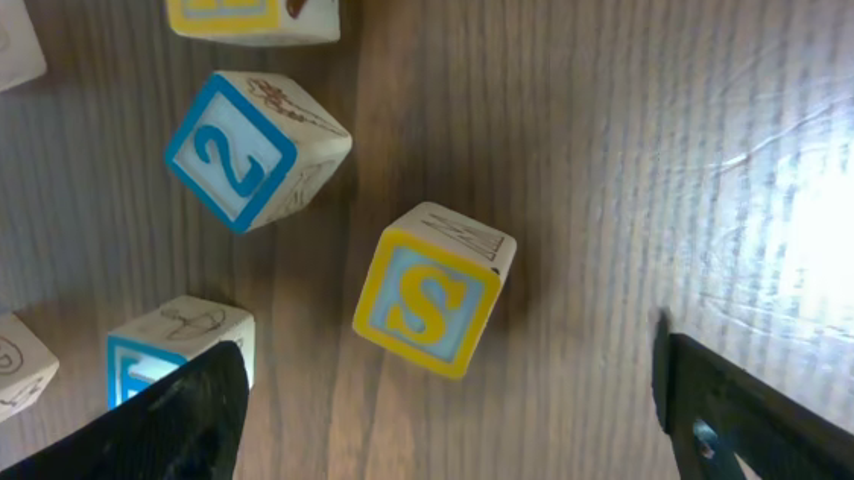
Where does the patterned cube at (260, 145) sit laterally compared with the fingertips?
Left: 4.5 cm.
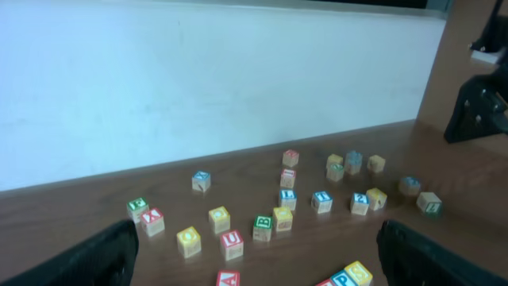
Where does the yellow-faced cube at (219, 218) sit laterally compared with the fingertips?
Left: 6.4 cm.
